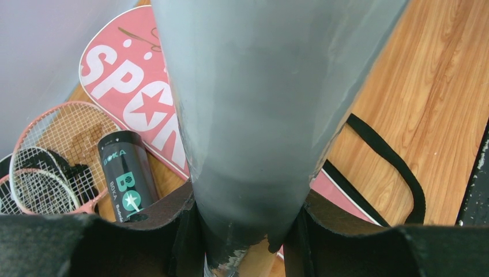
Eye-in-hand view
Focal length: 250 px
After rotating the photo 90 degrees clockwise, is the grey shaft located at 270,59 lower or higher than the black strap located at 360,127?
Higher

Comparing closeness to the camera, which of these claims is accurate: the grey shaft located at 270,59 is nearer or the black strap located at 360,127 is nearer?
The grey shaft is nearer

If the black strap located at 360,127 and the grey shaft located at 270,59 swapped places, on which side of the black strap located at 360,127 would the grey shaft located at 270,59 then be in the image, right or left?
Right

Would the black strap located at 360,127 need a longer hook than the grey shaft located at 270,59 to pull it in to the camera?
Yes

